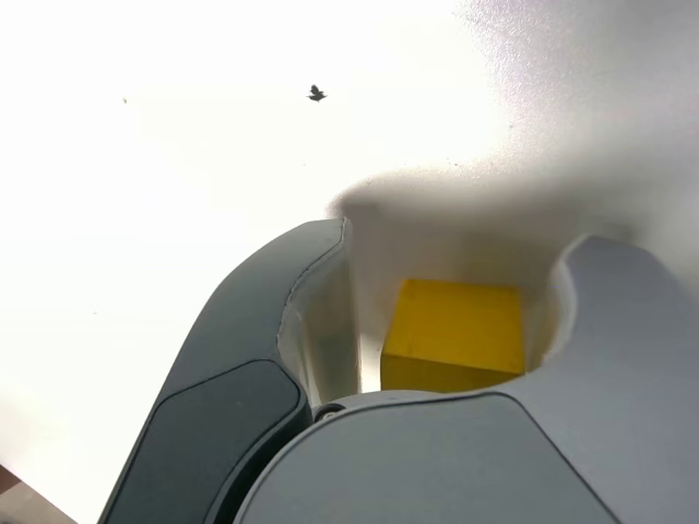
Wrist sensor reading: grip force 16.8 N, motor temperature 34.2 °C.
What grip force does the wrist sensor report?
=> The reported grip force is 16.8 N.
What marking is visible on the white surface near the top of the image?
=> There is a small, dark, irregularly shaped mark on the surface.
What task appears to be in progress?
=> The gripper appears to be picking up or putting down a block.
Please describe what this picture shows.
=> A grey gripper with two curved fingers is positioned around a yellow block on a white surface that bears a small dark mark.
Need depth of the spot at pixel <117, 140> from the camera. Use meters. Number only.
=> 0.160
